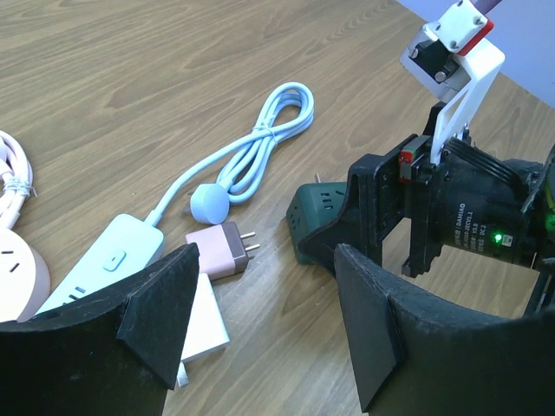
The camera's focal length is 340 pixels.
Taking horizontal pixel position as a number rising toward the right, does the light blue power strip at <100, 264> score lower than the charger at <217, 251>?
yes
To correct an aim that landed on the pink round socket at <15, 273> when the light blue power strip at <100, 264> was the target, which way in the image should it move, right or left?
right
With only rightward moves allowed in the camera's view, which of the pink round socket at <15, 273> or the charger at <217, 251> should be moved to close the gap between them?
the pink round socket
